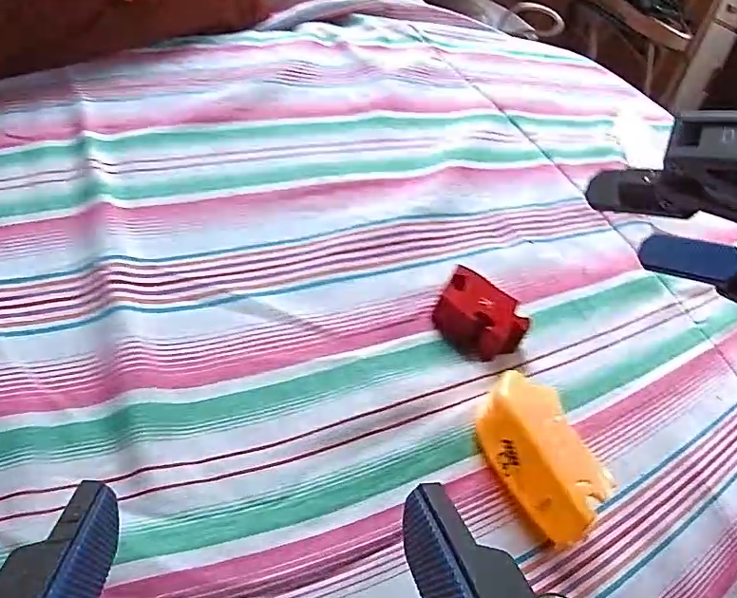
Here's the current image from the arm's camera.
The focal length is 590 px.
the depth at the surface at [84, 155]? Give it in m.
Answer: 0.286m.
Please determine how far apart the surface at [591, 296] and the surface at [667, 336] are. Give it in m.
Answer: 0.057m.
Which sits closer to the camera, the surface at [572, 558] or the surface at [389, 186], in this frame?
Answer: The surface at [572, 558].
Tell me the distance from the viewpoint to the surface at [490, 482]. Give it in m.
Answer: 0.221m.
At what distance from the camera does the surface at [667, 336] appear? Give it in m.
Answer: 0.325m.
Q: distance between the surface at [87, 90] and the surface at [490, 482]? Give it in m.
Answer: 0.331m.
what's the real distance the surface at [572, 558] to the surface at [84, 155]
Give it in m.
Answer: 0.308m.
